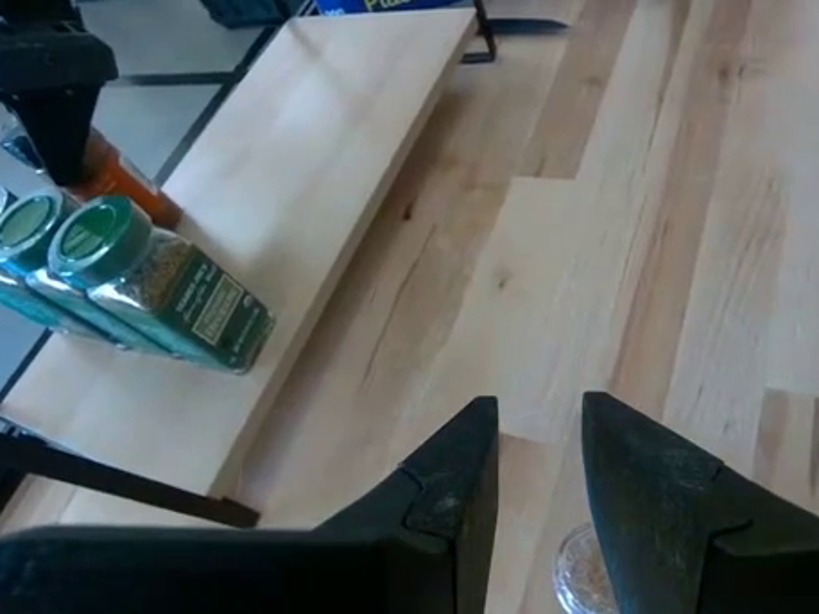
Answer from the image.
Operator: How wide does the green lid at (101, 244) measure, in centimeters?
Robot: 4.4
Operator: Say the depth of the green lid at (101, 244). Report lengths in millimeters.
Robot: 250
